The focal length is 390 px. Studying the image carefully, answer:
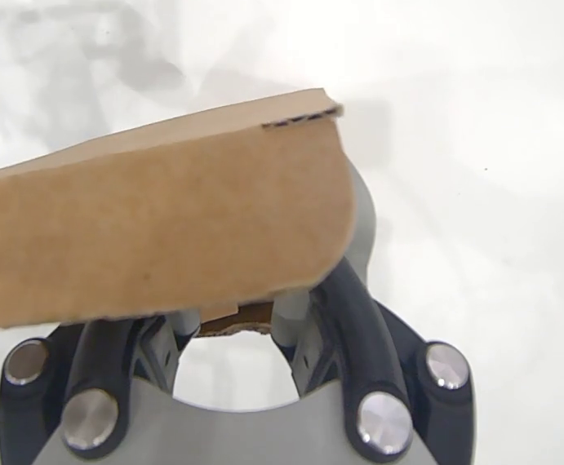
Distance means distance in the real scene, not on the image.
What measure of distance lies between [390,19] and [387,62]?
2.1 cm

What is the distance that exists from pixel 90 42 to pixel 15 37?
50 millimetres

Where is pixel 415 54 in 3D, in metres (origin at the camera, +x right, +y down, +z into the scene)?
(0.064, -0.086, 0.182)

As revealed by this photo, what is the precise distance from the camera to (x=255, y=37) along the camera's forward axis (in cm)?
18.6

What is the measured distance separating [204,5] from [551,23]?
0.170 metres

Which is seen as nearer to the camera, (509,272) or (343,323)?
(343,323)

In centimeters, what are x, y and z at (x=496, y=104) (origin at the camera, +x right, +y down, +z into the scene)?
(10.3, -6.1, 18.6)

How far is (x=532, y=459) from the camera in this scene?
0.829 ft

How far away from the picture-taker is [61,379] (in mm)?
71

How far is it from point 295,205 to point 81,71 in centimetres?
20.3

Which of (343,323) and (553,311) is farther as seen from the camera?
(553,311)

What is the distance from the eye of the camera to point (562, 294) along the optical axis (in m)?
0.216

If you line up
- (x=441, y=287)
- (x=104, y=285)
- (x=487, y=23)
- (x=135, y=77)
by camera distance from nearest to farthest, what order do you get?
(x=104, y=285), (x=487, y=23), (x=135, y=77), (x=441, y=287)

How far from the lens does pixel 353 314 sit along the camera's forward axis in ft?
0.249

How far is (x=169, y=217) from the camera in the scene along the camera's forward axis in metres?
0.062

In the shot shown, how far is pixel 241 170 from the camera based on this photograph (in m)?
0.065

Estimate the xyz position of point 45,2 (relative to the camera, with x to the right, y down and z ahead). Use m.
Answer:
(-0.137, -0.129, 0.190)

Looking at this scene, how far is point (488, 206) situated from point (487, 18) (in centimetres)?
9.2

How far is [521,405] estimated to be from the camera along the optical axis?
0.241 metres

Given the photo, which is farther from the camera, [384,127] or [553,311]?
[553,311]

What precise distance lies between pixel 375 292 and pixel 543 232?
9.0 centimetres

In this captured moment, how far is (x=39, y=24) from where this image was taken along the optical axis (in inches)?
7.66

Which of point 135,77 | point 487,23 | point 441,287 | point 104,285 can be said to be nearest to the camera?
point 104,285
